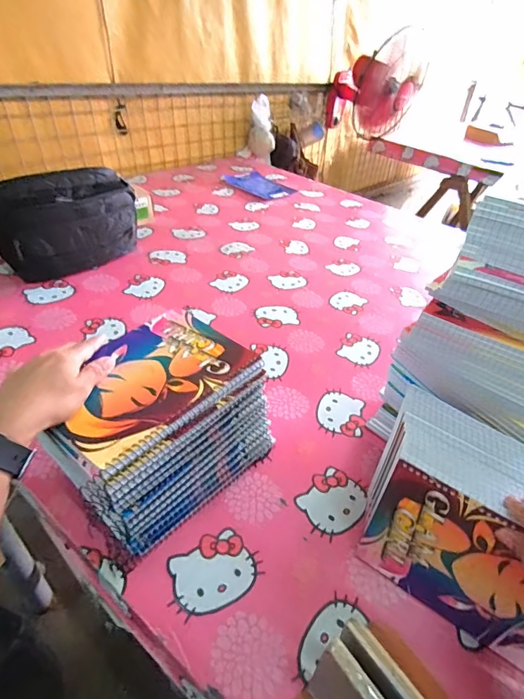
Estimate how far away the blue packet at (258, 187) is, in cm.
134.6
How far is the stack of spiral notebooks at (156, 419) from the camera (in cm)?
46.1
